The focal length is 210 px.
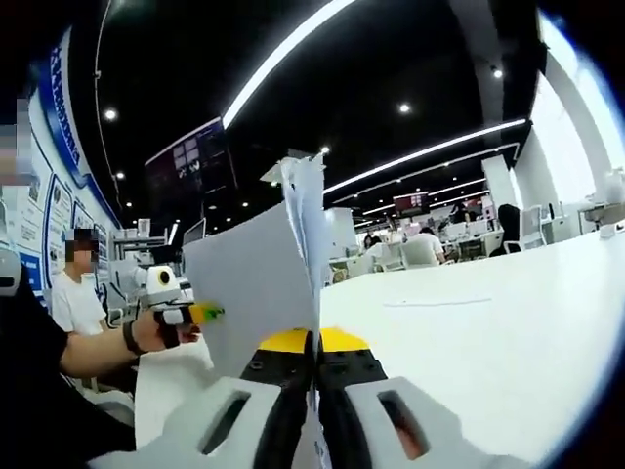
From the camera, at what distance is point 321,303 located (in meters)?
0.673

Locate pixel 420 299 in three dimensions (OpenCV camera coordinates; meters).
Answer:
(0.283, 0.164, 0.470)

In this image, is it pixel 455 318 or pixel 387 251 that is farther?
pixel 387 251

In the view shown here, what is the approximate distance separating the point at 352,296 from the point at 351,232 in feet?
15.976

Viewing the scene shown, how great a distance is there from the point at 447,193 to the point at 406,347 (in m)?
6.448

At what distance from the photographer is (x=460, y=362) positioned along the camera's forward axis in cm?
16.7

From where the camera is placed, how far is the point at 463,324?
10.06 inches

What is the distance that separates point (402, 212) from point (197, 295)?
10.048 ft

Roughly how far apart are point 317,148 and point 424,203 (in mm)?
2103

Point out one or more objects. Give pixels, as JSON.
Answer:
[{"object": "worktop", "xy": [487, 322]}, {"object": "papers", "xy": [279, 283]}]

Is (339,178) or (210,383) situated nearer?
(210,383)

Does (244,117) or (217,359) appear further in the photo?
(244,117)

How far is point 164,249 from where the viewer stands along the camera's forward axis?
3.875m

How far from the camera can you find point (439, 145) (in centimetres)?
314.5

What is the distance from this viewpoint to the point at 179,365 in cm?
25.3

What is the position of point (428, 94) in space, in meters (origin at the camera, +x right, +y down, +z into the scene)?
(1.708, -2.111, 2.125)

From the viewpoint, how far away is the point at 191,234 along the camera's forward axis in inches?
35.24

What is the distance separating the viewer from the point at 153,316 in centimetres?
24.5
